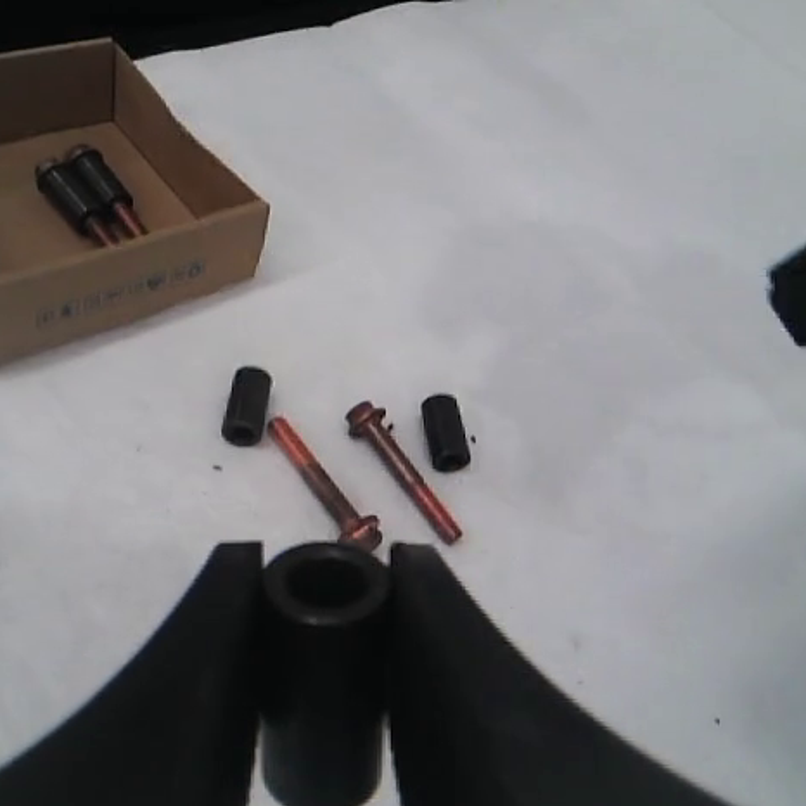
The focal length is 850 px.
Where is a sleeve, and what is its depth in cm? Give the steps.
Pixel: (326, 694)
Endpoints: (265, 679), (383, 681)
Apparent size = √((383 − 265)² + (681 − 679)²) = 118 px
True size ≈ 1.4 cm
Depth = focal length × true size / apparent size = 850 × 1.4 / 118 = 10.1 cm
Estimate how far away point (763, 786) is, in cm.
32.3
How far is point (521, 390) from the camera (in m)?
0.432
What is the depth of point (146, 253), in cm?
36.5
